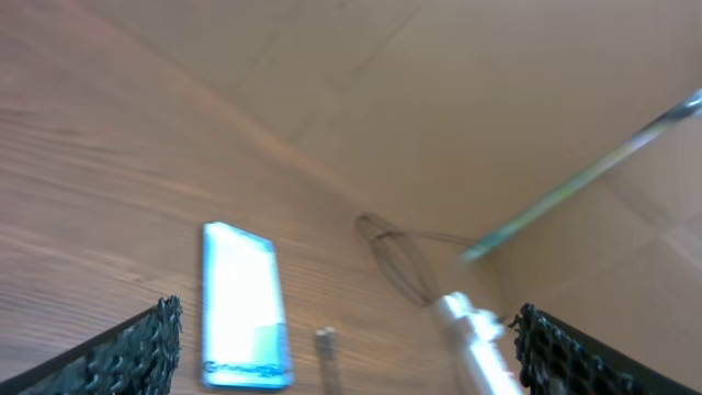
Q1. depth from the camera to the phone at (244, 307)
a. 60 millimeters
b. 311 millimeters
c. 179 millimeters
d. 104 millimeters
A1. b

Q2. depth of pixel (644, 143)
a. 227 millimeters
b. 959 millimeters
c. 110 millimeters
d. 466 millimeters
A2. b

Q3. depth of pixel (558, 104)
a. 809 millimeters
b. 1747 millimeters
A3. a

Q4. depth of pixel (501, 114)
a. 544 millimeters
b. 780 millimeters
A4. b

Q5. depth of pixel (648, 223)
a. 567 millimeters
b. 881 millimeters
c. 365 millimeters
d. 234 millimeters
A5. b

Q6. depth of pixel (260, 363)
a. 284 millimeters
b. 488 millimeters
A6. a

